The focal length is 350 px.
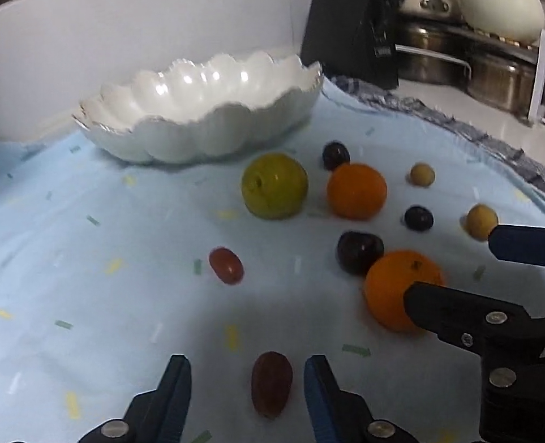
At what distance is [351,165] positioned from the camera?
25.7 cm

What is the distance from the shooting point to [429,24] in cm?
51.2

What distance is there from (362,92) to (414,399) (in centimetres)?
46.7

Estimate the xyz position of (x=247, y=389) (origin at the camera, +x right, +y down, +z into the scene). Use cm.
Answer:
(-1.1, 8.0, 15.3)

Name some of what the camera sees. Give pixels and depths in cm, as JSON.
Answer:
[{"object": "blue cloth", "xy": [53, 288], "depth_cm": 21.4}, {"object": "red grape", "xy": [271, 382], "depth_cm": 14.6}]

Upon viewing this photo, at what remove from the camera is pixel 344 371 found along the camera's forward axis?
157mm

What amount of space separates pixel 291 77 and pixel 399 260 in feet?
1.093

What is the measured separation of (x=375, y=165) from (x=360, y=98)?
0.222 metres

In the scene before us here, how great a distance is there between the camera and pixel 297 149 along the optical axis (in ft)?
1.132

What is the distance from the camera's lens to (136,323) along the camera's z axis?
18.8 cm

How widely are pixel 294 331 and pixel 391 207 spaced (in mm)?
138

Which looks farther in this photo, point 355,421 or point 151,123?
point 151,123

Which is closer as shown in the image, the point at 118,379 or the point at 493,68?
the point at 118,379

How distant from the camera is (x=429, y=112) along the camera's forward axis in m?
0.450

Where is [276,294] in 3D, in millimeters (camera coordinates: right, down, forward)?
(2, 43, 202)

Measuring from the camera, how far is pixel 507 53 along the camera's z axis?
435mm

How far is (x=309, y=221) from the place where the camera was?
10.03 inches

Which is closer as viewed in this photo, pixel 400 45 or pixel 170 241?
pixel 170 241
